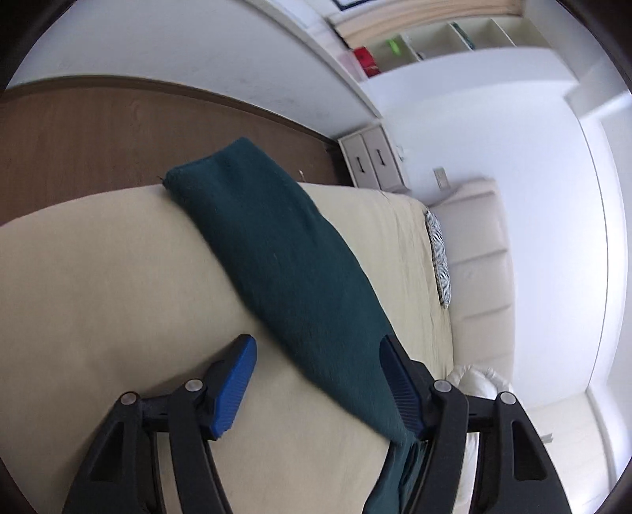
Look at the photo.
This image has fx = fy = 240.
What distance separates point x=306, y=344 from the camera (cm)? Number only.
13.9
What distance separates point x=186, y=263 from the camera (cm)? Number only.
9.8
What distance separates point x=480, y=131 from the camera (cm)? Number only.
144.3
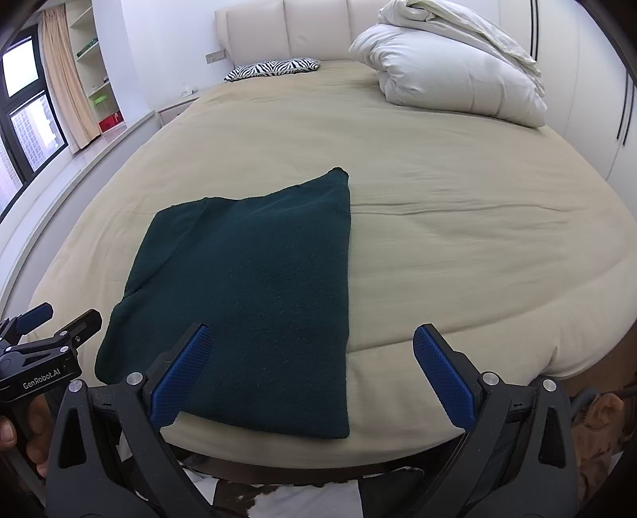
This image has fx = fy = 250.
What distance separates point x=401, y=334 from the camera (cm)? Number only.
19.0
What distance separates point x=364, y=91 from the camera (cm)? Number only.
71.9
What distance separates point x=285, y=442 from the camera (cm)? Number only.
13.9
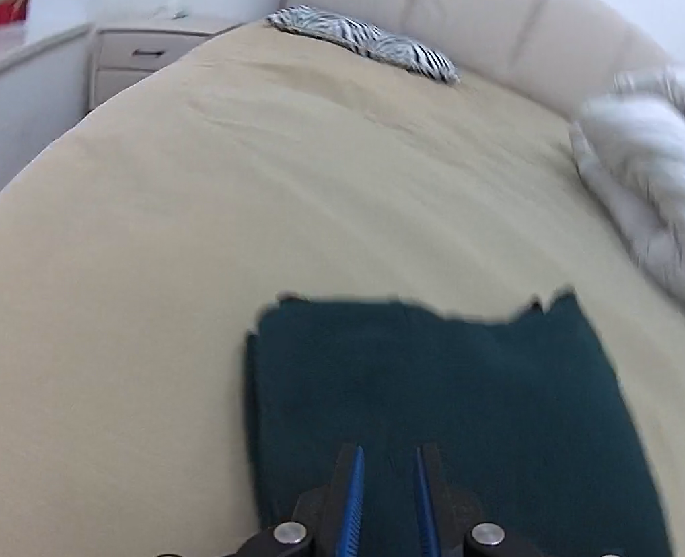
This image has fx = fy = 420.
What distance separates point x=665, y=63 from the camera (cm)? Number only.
124.0
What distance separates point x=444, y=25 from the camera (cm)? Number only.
138.5
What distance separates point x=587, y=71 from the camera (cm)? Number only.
134.8
